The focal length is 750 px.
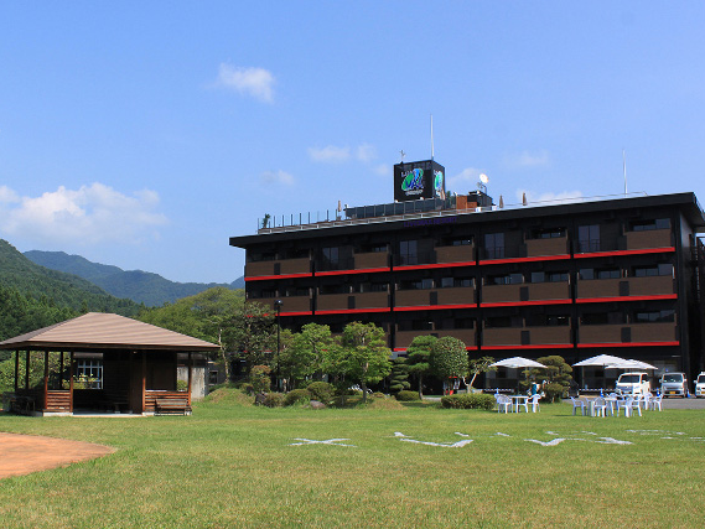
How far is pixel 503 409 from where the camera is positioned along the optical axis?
28.9 m

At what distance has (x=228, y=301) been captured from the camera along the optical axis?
3116 inches

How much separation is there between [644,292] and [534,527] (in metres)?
37.3

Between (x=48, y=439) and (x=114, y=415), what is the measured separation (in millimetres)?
8756

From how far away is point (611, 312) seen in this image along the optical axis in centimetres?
4446

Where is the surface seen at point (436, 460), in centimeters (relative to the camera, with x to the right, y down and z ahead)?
(148, 343, 1312)

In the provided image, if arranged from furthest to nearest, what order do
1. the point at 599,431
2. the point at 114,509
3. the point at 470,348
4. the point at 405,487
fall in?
the point at 470,348, the point at 599,431, the point at 405,487, the point at 114,509

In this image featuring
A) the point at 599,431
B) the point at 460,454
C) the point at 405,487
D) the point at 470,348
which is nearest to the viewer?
the point at 405,487

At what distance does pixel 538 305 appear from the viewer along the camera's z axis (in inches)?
1796

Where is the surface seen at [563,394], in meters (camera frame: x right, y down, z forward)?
(10.37, 6.40, 36.80)

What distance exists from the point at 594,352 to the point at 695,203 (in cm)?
1024

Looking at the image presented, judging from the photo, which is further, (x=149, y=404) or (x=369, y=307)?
(x=369, y=307)

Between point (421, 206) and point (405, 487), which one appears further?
point (421, 206)

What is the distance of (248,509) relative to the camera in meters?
8.72

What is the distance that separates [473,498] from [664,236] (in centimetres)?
3675

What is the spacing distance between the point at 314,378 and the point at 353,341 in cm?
1331

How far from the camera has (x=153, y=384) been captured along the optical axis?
28.4 m

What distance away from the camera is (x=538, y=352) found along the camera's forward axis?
148ft

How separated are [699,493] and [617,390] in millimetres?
22729

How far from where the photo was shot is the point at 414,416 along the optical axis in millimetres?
25170

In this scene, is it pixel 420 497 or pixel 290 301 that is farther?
pixel 290 301

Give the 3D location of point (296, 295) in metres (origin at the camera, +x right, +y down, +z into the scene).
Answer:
(-3.95, 2.20, 53.03)

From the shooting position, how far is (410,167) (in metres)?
58.1
